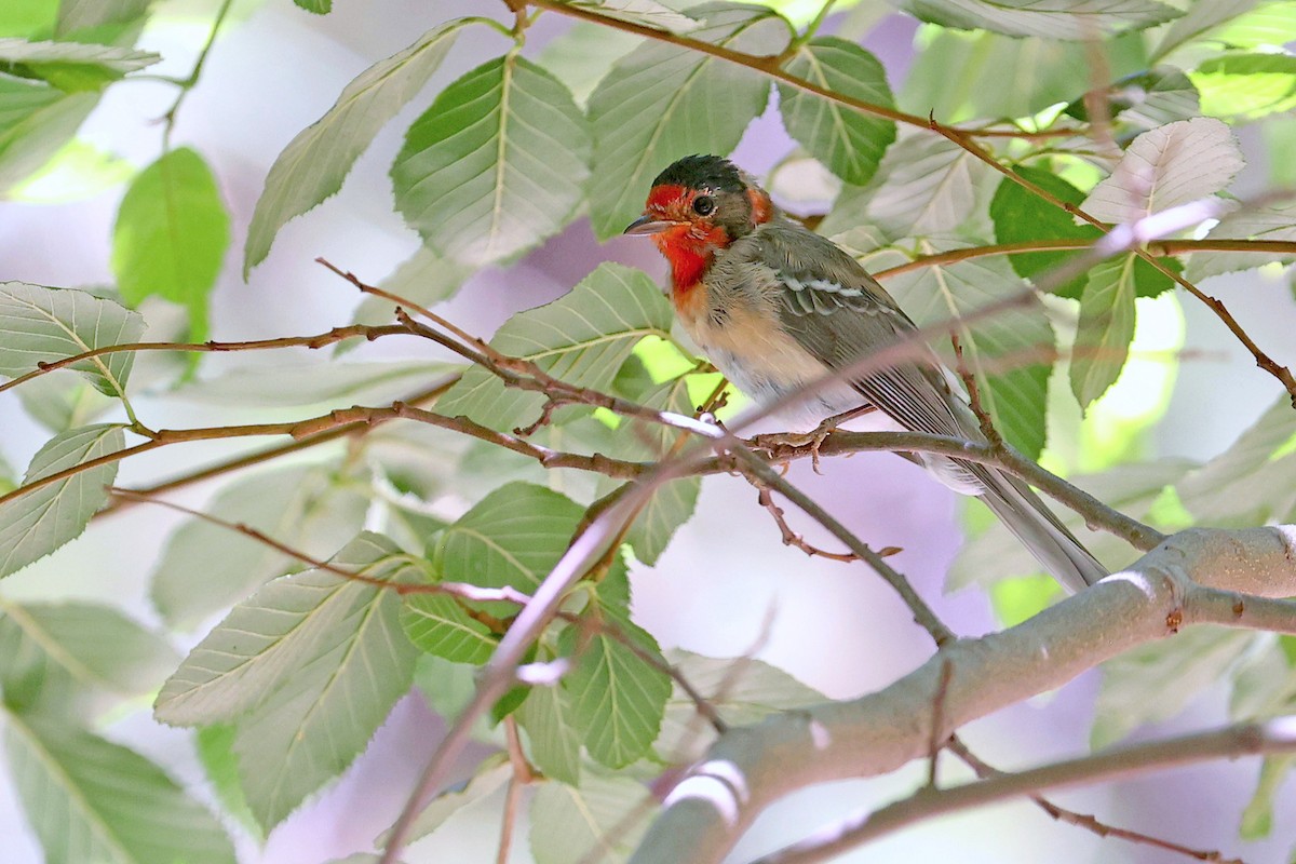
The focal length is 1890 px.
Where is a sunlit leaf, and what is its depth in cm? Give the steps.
Pixel: (342, 137)
Edges: (244, 274), (451, 21)
Size in the image = √((451 − 244)² + (274 − 21)²) = 327 px
Actual size ≈ 5.9 cm
Depth = focal length × actual size / size in the image = 1890 × 5.9 / 327 = 34.1 cm
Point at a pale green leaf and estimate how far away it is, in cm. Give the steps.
Pixel: (289, 637)
Edges: (154, 713), (416, 565)
Size in the image = √((416 − 154)² + (713 − 565)²) = 301 px
Actual size ≈ 5.4 cm
Depth = focal length × actual size / size in the image = 1890 × 5.4 / 301 = 33.9 cm
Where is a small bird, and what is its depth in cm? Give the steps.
Pixel: (819, 331)
Edges: (652, 187), (1103, 576)
Size in the image = √((1103 − 652)² + (576 − 187)²) = 596 px
Actual size ≈ 13.2 cm
Depth = focal length × actual size / size in the image = 1890 × 13.2 / 596 = 41.9 cm
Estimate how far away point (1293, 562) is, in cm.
29.5
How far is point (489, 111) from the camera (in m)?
0.347
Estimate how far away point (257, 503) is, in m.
0.407
